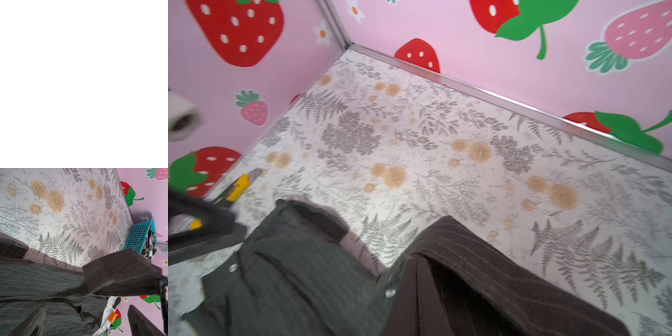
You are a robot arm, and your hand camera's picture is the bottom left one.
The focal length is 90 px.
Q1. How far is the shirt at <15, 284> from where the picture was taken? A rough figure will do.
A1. 0.20m

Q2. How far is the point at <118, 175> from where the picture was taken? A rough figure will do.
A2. 0.39m

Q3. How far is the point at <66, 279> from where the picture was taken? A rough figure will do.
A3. 0.29m

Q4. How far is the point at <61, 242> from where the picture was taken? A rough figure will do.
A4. 0.27m

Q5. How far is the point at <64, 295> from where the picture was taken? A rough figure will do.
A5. 0.31m

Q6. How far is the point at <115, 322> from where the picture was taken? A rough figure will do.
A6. 0.73m

